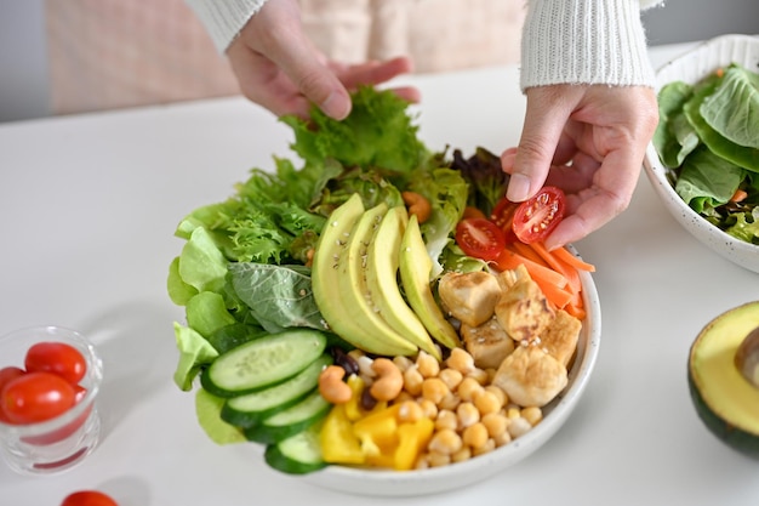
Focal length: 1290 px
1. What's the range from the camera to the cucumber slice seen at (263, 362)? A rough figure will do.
707 millimetres
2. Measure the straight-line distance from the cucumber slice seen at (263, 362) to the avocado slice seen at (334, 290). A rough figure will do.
68 millimetres
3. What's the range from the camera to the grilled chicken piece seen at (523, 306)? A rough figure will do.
712 millimetres
